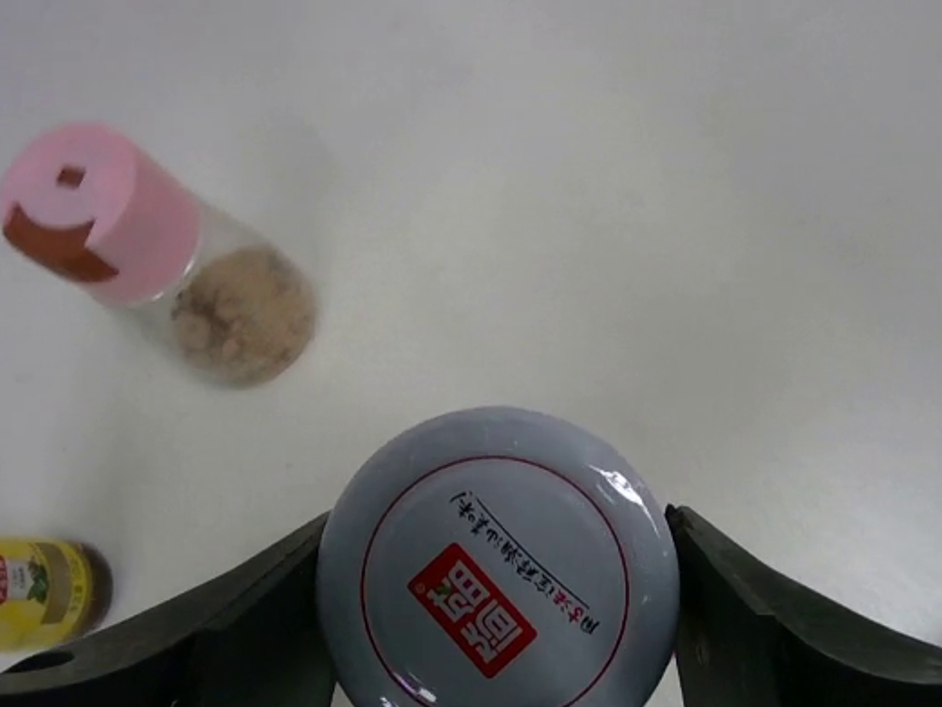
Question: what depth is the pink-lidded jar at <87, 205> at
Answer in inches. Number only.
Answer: 8.1

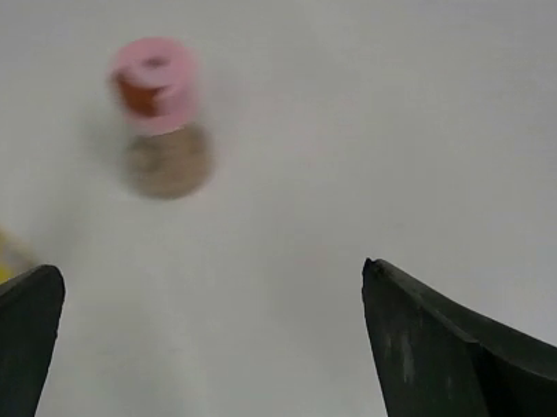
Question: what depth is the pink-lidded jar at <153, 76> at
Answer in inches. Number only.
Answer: 11.9

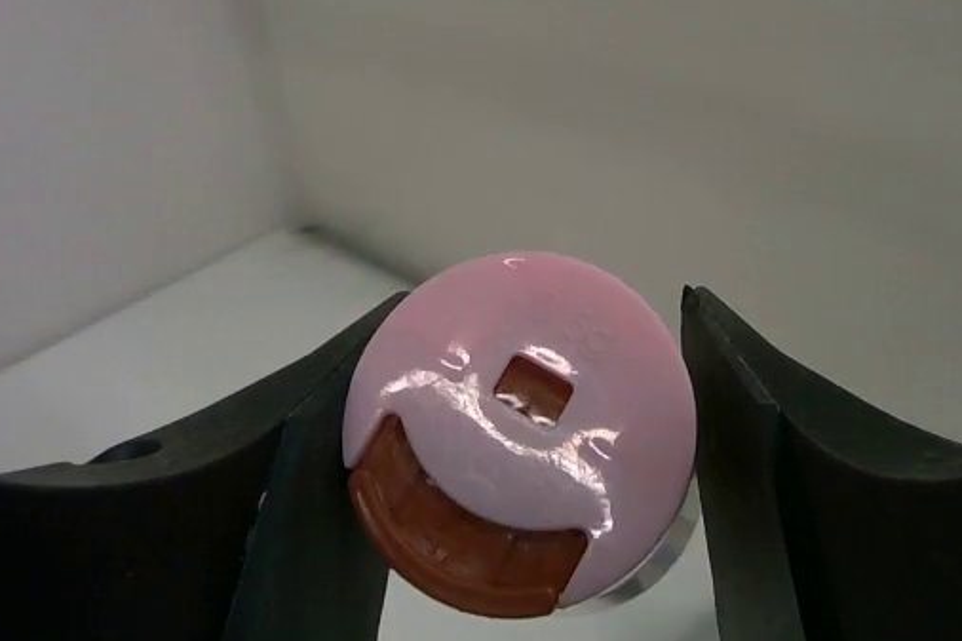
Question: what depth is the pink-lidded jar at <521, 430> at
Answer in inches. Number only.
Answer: 3.8

